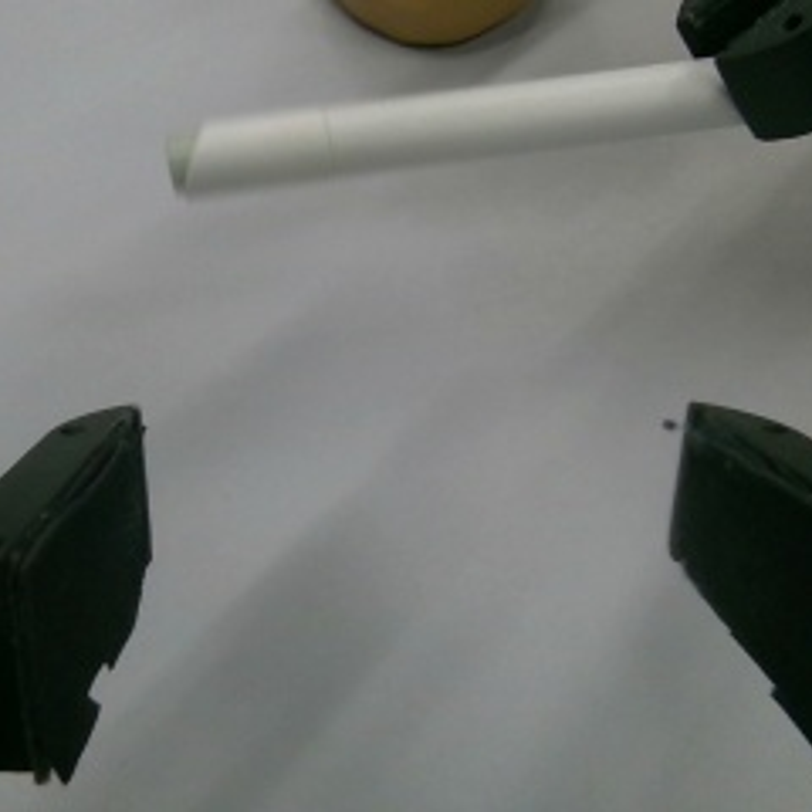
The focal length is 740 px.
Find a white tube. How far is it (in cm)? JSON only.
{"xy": [299, 143], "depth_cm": 12.5}
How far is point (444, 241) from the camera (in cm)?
19.5
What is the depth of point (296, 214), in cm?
19.9
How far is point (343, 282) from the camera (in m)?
0.19
